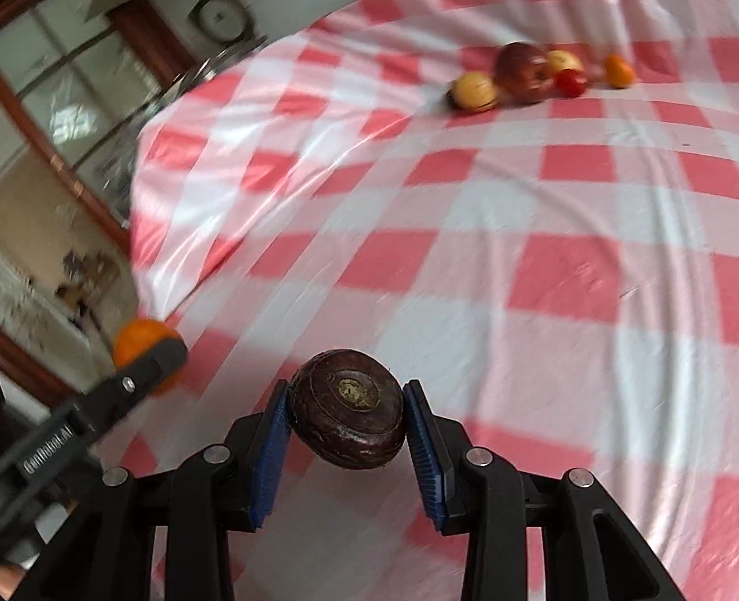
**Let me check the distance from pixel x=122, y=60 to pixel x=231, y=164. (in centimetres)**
roughly 161.4 centimeters

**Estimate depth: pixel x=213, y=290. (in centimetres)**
Around 30.9 centimeters.

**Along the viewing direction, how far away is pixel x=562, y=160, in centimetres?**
About 20.9 centimeters.

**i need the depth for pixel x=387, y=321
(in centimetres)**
Depth: 18.6 centimeters.

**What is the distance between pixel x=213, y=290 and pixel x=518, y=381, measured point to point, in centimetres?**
I'd say 27.9 centimeters.

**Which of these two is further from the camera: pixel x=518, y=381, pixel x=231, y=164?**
I think pixel x=231, y=164.

